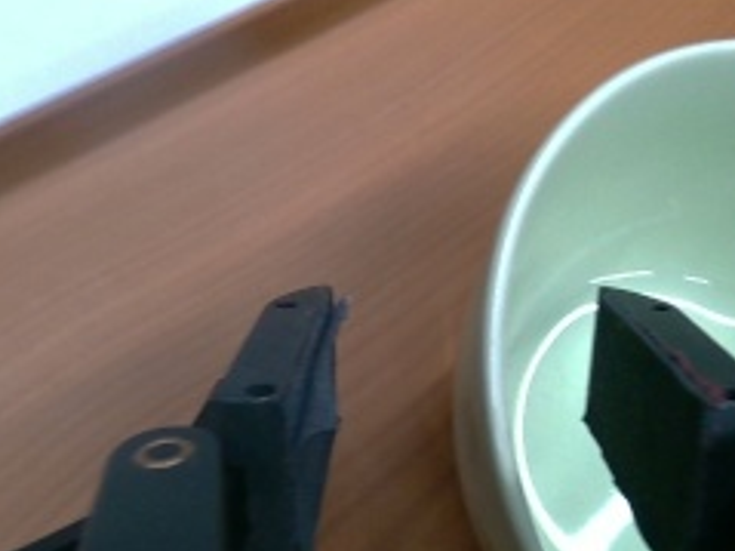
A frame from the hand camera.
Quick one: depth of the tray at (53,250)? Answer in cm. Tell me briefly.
I'd estimate 13.9 cm.
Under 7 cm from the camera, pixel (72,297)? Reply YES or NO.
NO
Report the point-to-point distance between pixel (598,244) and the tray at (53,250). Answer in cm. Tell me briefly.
It's about 11.4 cm.
